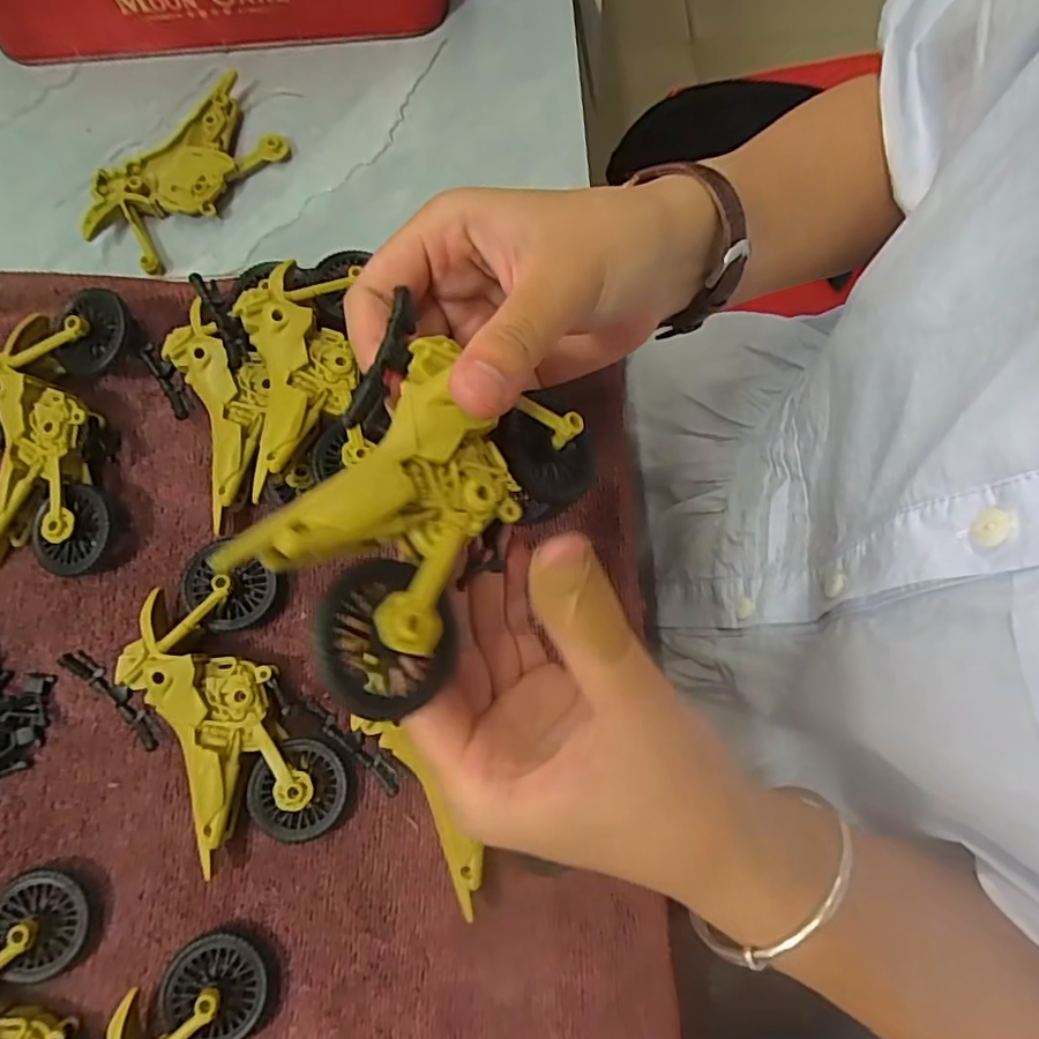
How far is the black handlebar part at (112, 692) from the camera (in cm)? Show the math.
Edges: (65, 653), (159, 745)
Actual size ≈ 5.0 cm
Size in the image = sqrt((159 - 65)^2 + (745 - 653)^2) = 132 px
Focal length ≈ 650 px
Depth = focal length * actual size / size in the image = 650 * 5.0 / 132 = 24.6 cm
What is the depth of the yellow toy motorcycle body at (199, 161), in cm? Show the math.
Edges: (86, 241), (239, 101)
Actual size ≈ 9.9 cm
Size in the image = sqrt((239 - 86)^2 + (241 - 101)^2) = 207 px
Depth = focal length * actual size / size in the image = 650 * 9.9 / 207 = 31.1 cm
